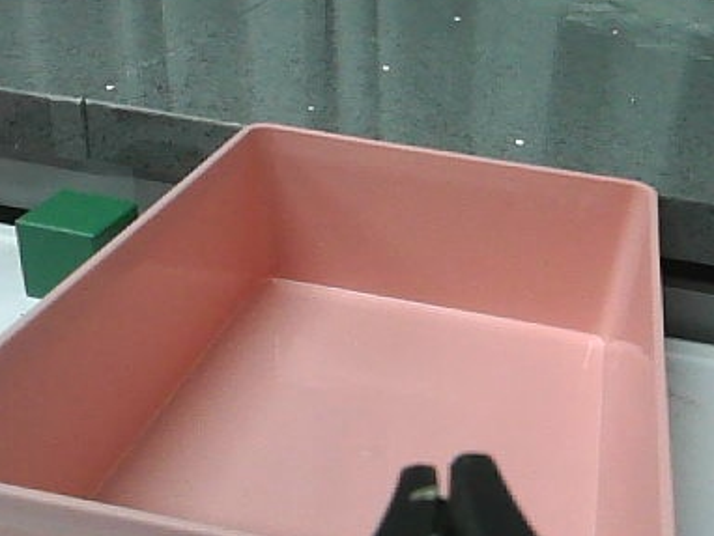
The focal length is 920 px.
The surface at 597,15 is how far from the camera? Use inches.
36.9in
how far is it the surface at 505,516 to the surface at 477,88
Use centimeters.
61.8cm
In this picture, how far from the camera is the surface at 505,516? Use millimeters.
95mm
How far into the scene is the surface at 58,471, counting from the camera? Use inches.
15.1in
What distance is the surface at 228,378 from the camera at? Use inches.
19.3in
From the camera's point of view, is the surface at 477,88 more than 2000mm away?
no
